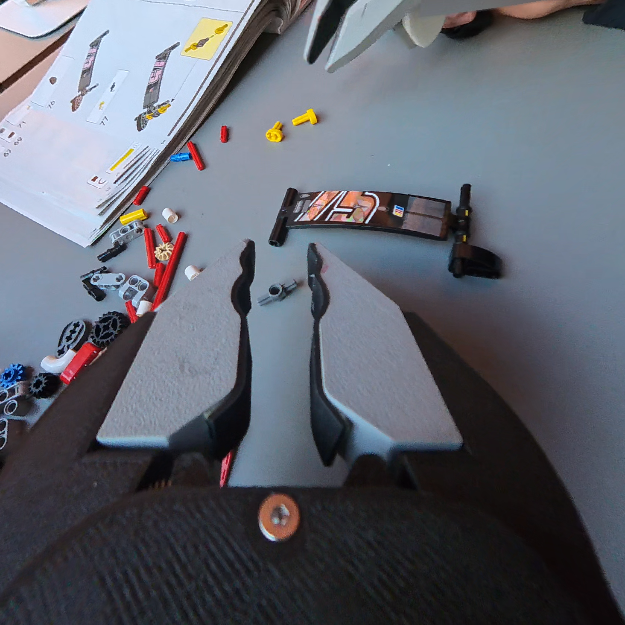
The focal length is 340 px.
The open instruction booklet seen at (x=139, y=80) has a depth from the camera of 25cm.
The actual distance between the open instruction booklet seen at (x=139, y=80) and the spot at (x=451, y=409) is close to 33cm.
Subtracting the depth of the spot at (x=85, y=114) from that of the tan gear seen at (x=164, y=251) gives -6cm.
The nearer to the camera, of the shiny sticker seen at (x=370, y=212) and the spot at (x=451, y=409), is the spot at (x=451, y=409).
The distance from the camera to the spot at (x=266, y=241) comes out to 20cm.
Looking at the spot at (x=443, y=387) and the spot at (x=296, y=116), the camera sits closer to the spot at (x=443, y=387).
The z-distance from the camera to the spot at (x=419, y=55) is 25cm.
